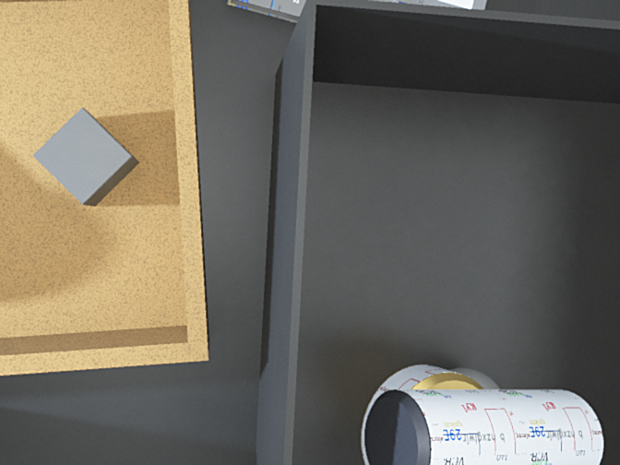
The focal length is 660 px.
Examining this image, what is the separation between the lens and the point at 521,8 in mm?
512

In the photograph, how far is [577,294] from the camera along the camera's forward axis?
519 millimetres

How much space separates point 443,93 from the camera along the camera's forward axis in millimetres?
502

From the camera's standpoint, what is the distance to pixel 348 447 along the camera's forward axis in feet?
1.62

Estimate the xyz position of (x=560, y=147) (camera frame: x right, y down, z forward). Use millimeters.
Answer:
(190, -65, 515)

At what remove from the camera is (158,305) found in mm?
473

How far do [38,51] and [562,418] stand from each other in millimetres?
413

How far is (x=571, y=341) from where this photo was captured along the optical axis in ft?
1.70

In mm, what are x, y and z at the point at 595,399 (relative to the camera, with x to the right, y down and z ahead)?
(219, 129, 522)

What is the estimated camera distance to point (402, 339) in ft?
1.64

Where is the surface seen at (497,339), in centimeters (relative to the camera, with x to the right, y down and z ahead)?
(14.2, 8.1, 51.0)

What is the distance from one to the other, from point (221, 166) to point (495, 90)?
208 mm

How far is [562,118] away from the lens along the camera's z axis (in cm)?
51.5

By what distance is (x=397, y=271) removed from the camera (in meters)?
0.50
